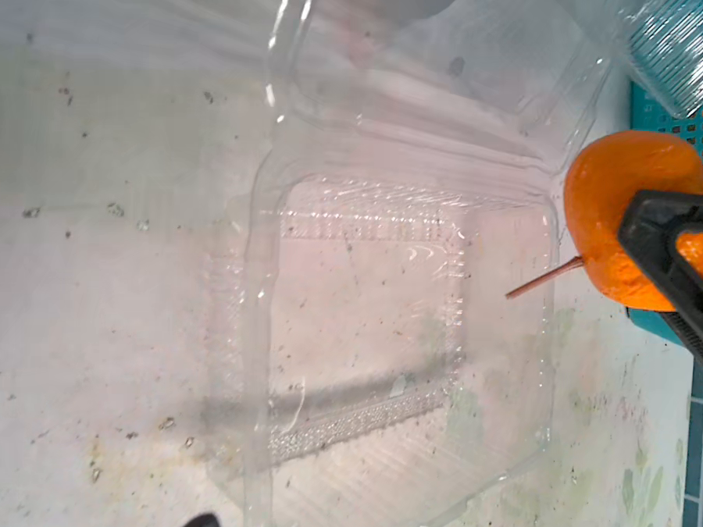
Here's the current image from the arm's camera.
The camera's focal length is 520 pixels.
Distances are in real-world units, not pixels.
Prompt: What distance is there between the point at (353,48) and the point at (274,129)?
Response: 2 in

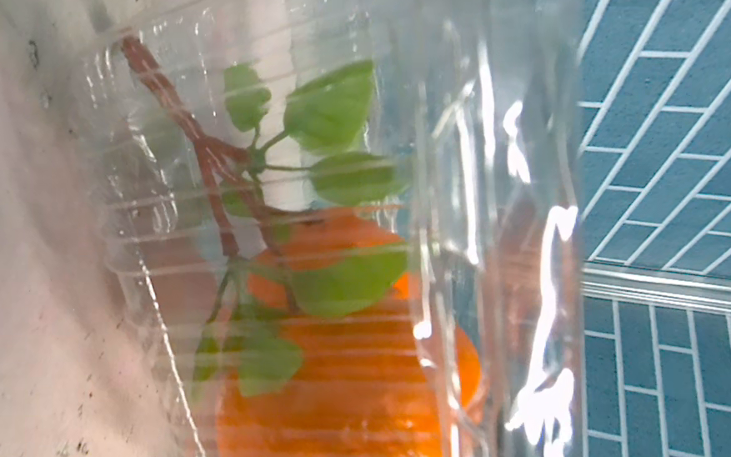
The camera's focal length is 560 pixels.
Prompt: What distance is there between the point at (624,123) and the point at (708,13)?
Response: 5 in

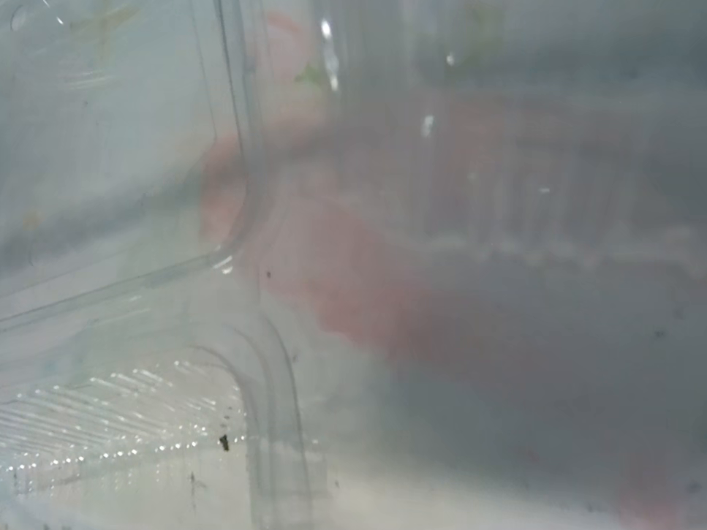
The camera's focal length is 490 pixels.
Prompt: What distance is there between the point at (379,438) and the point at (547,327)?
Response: 2 in

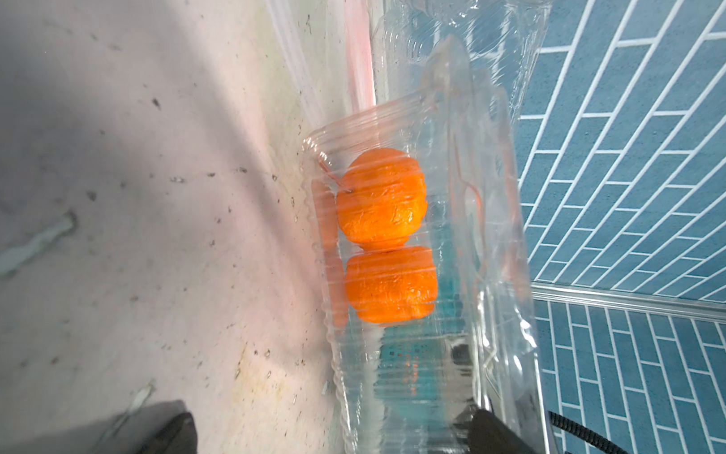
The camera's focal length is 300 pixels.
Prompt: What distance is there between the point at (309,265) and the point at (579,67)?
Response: 18 in

